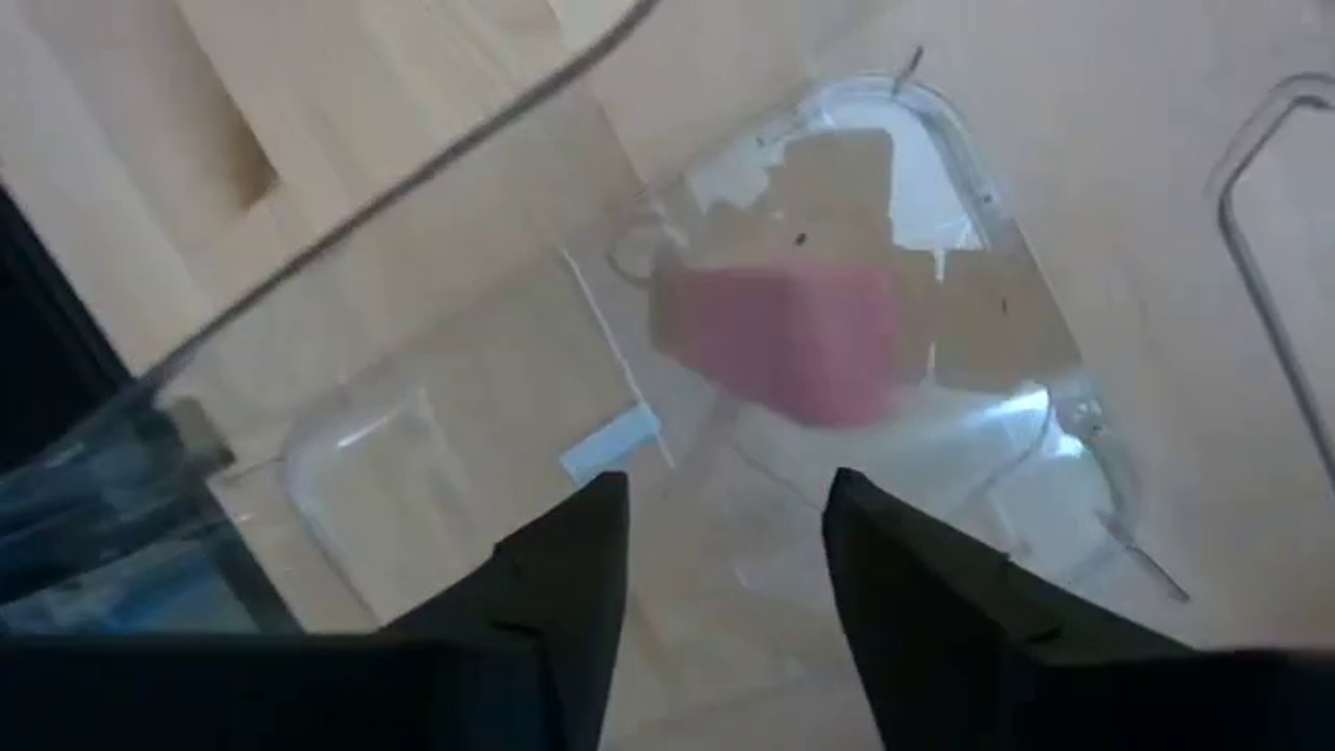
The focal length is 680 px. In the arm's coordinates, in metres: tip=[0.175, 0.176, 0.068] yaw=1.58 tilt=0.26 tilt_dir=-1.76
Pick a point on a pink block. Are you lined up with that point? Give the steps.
Pink block: pixel (791, 334)
Spot straight below the gripper: (782, 365)
Gap right in the image ≈ 0.002 m
Gap up in the image ≈ 0.009 m
Image right, in the arm's axes = (cos(yaw), sin(yaw)) = (cos(1.58), sin(1.58)) = (-0.009, 1.000)
Image up, in the arm's axes = (-sin(yaw), cos(yaw)) = (-1.000, -0.009)
Move = gap right * image right + gap up * image up = 0.002 * (-0.009, 1.000) + 0.009 * (-1.000, -0.009) = (-0.009, 0.002) m
Goal = tip + move = (0.175, 0.176) + (-0.009, 0.002) = (0.166, 0.178) m
Length of the move = sqrt((-0.009)^2 + 0.002^2) = 0.009 m
Lined up (within 0.02 m)? 0.009 < 0.02, so yes
